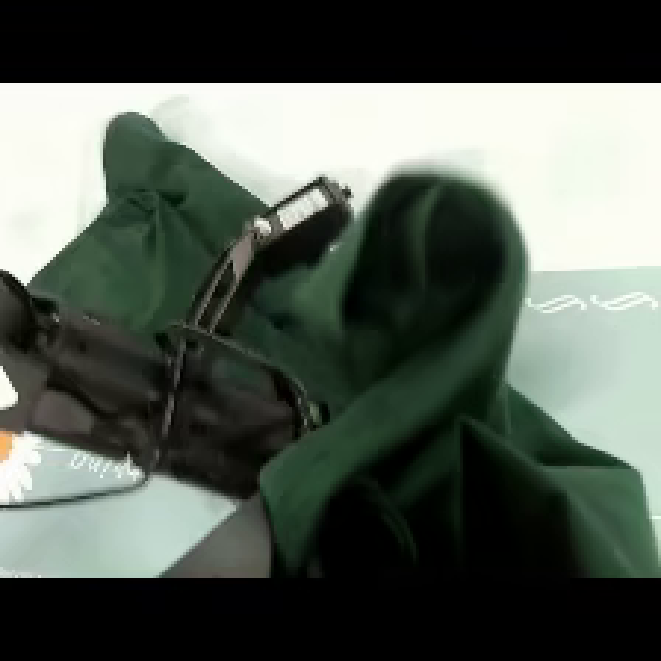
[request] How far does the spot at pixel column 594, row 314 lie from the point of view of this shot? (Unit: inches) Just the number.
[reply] 14.5
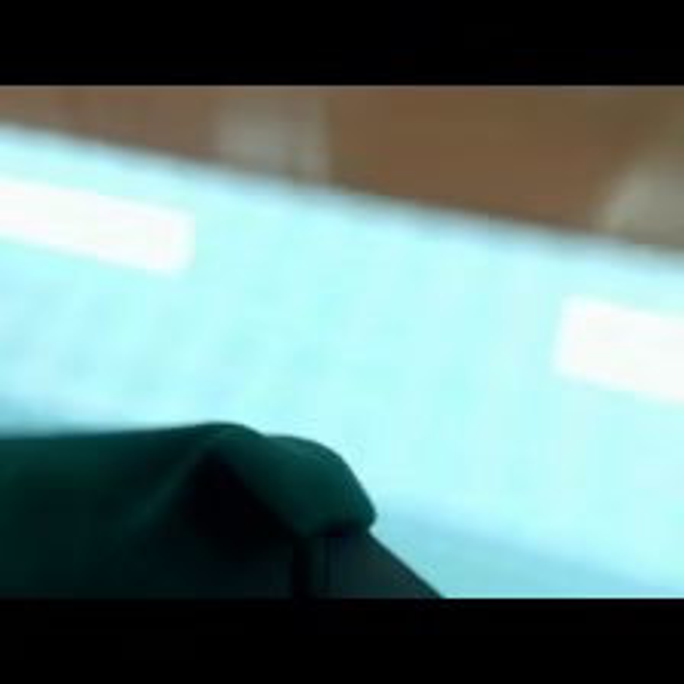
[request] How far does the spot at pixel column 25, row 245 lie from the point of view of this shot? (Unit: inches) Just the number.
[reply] 29.4
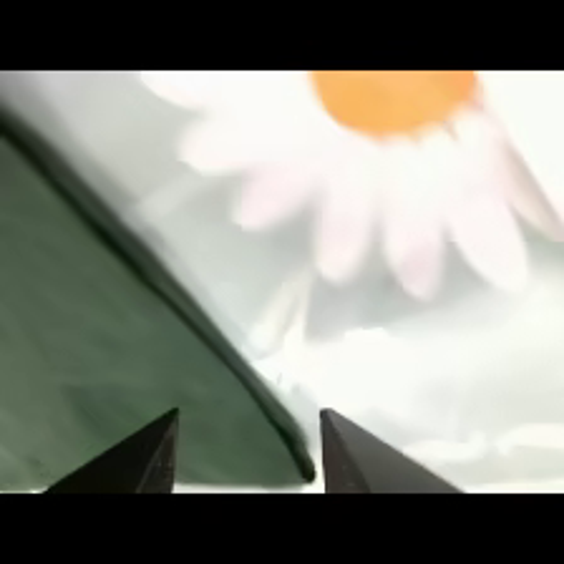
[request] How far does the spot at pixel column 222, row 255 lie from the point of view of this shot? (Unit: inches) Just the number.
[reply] 7.3
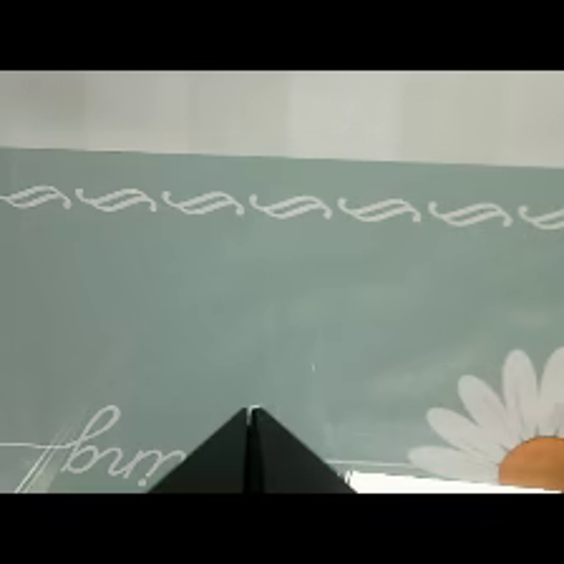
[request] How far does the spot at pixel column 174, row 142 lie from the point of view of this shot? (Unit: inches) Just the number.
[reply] 9.2
